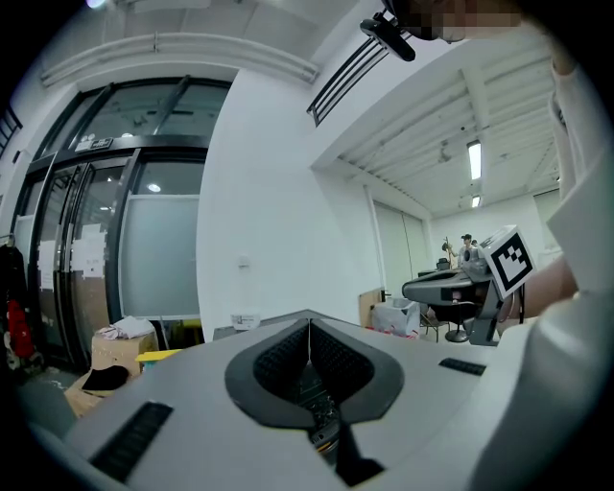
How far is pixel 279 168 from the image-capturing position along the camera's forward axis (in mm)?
1432

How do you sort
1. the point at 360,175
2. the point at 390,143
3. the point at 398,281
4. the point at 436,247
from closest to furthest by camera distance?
the point at 390,143 < the point at 360,175 < the point at 398,281 < the point at 436,247

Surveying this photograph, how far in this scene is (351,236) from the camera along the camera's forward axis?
1852mm

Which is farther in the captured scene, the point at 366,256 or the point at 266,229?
the point at 366,256

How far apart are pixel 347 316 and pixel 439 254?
471.2 centimetres

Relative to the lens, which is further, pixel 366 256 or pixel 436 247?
pixel 436 247

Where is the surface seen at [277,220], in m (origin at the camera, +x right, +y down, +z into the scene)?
(-0.272, -0.248, 1.343)

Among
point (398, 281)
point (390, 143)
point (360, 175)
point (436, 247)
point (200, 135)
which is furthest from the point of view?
point (436, 247)

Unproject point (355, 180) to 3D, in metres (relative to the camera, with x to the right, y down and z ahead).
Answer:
(0.782, -1.046, 2.126)

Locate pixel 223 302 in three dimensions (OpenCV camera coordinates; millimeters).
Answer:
(-650, 441, 995)

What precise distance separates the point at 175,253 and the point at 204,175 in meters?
0.759

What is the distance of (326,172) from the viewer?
5.910 feet

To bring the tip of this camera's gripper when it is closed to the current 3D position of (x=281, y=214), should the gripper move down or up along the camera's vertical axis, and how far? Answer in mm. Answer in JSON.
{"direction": "up", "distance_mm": 363}

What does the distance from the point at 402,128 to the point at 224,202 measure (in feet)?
6.935

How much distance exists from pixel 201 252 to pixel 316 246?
1060 millimetres

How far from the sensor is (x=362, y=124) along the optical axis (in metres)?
1.073

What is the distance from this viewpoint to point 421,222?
412.4 cm

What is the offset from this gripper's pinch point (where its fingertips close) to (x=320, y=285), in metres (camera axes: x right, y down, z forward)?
(0.145, 0.361, 1.377)

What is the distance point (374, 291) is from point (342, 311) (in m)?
0.652

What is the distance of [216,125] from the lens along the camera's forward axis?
1.110 metres

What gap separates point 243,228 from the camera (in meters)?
1.165

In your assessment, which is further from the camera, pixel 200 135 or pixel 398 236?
pixel 398 236

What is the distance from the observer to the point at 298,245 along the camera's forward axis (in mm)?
1420

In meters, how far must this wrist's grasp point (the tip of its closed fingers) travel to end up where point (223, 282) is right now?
1.149

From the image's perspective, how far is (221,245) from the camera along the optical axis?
1.054 m

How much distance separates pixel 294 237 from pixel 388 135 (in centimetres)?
171.1

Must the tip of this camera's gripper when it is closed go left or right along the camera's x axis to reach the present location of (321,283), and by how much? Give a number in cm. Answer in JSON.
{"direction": "right", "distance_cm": 15.5}
